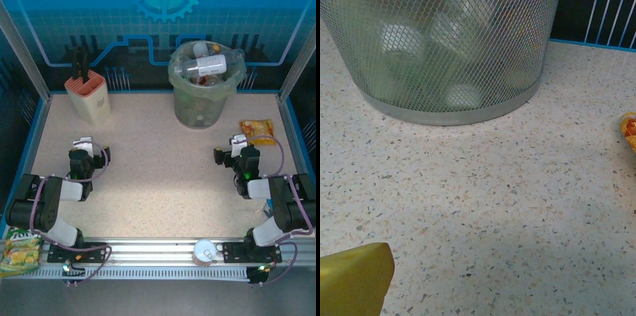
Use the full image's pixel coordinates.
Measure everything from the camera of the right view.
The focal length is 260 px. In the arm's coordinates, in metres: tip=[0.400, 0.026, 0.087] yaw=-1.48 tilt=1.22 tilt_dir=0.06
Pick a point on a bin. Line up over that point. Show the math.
Bin: pixel (436, 73)
Going straight down, the gripper lands at: (509, 310)
Gap right in the image ≈ -0.062 m
Gap up in the image ≈ 0.145 m
Image right, in the arm's axes = (cos(yaw), sin(yaw)) = (cos(-1.48), sin(-1.48)) = (0.091, -0.996)
Image up, in the arm's axes = (-sin(yaw), cos(yaw)) = (0.996, 0.091)
Move = gap right × image right + gap up × image up = -0.062 × (0.091, -0.996) + 0.145 × (0.996, 0.091) = (0.139, 0.075) m
Target = tip + move = (0.400, 0.026) + (0.139, 0.075) = (0.539, 0.101) m
Length of the move = √(0.139² + 0.075²) = 0.158 m
Lined up before the move (within 0.02 m)? 0.158 ≥ 0.02, so no
